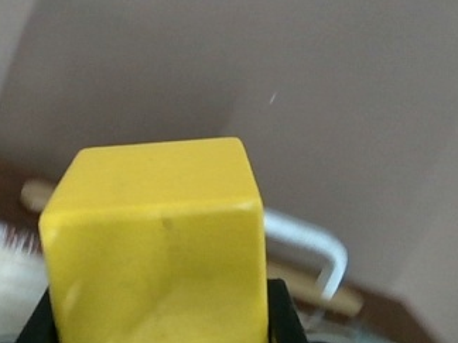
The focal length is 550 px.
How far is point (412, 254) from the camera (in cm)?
49.6
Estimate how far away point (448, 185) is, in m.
0.480
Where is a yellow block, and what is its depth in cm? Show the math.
Pixel: (153, 227)
Endpoints: (50, 276), (263, 260)
Apparent size = sqrt((263 - 50)^2 + (276 - 260)^2) = 214 px
Physical size: about 4.7 cm
Depth = focal length * physical size / apparent size = 550 * 4.7 / 214 = 12.1 cm
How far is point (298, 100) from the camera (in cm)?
44.3
